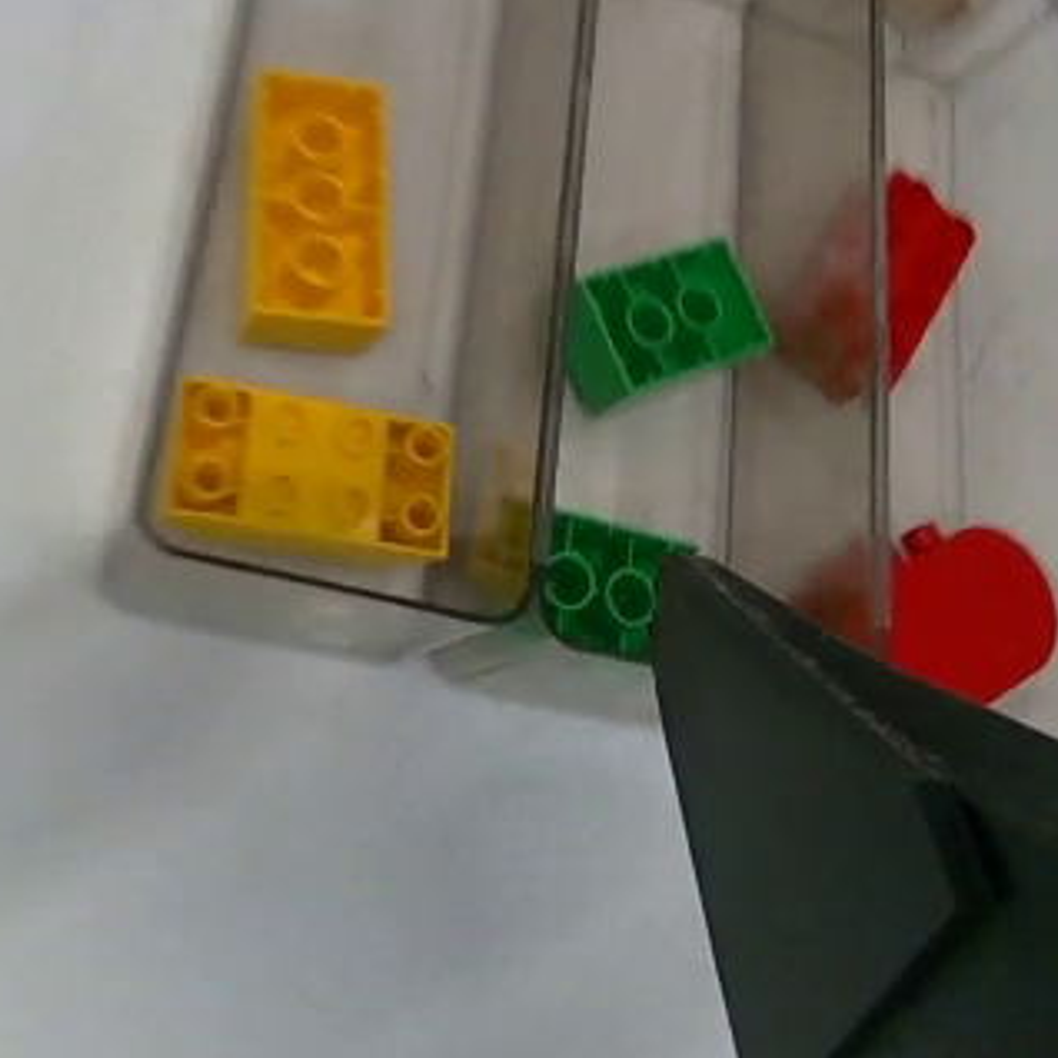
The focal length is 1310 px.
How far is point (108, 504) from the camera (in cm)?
29.1
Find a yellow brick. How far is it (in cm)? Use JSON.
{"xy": [317, 164], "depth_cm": 30.6}
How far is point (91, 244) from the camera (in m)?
0.309
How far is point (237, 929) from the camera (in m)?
0.272
